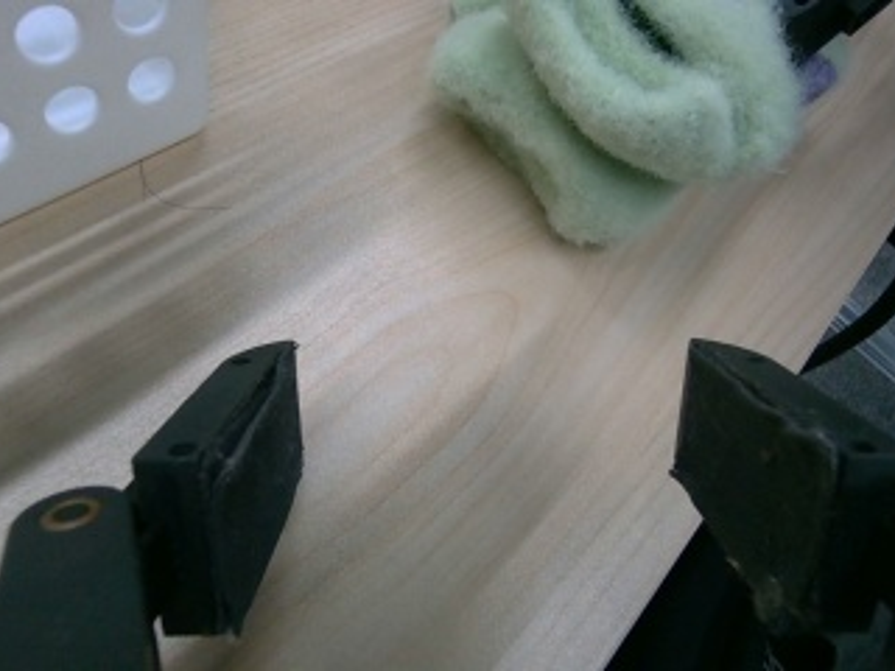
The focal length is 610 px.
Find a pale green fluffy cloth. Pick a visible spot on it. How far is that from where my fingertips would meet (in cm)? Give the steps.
Where the fingertips would meet: at (499, 370), depth ≈ 11.2 cm
Pale green fluffy cloth: at (619, 118), depth ≈ 11.7 cm
Forward = object depth - fingertip depth = 11.7 - 11.2 = 0.5 cm
Right of the fingertips ≈ 2.4 cm
Down from the fingertips ≈ -4.8 cm
Total distance = √(forward² + right² + down²) = √(0.5² + 2.4² + (-4.8)²) = 5.4 cm
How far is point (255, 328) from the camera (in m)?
0.116
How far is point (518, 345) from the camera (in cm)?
13.2
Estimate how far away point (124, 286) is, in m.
0.113
